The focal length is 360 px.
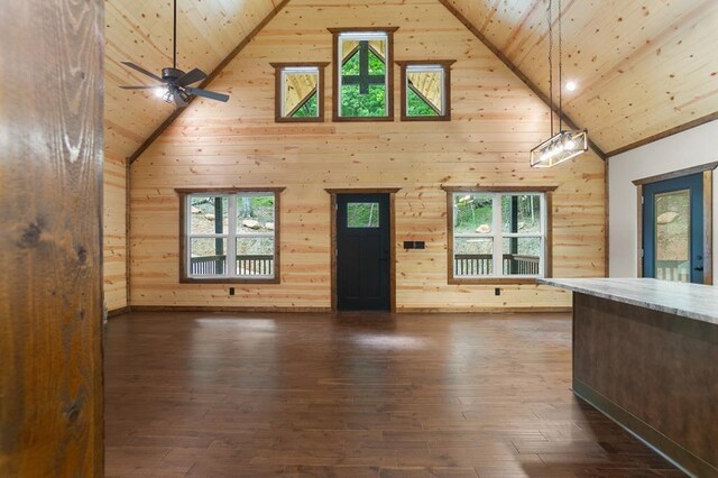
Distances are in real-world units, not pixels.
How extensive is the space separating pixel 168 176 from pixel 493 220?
575 centimetres

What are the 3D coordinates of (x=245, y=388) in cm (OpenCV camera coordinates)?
(-96, 127, 308)

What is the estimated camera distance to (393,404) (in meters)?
2.78

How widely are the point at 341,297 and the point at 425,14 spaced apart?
5.09 meters

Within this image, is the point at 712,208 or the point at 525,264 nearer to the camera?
the point at 712,208

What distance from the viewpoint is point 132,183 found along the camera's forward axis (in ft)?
21.2

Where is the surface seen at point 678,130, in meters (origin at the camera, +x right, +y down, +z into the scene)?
(4.17, -1.42, 4.75)

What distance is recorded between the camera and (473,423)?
2508 millimetres

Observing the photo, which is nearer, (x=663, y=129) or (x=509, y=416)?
(x=509, y=416)

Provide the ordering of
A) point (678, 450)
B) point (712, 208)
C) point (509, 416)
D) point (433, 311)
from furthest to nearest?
point (433, 311) > point (712, 208) > point (509, 416) > point (678, 450)

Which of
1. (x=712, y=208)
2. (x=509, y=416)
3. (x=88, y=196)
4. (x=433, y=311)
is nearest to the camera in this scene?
(x=88, y=196)

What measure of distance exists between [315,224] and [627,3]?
491 cm

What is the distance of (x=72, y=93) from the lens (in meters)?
0.64

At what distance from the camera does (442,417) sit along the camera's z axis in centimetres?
258

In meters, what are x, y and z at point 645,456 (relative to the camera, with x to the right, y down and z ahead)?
(1.68, 1.27, 2.13)

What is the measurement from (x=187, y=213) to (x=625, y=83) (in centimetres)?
696

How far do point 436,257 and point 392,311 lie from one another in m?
1.20

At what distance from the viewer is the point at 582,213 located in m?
6.24

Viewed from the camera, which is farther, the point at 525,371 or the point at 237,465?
the point at 525,371

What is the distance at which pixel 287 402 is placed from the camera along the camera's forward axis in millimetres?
2824

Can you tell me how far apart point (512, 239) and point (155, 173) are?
21.9 feet

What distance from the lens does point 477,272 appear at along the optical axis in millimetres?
6668

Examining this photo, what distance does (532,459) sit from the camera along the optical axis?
6.97ft
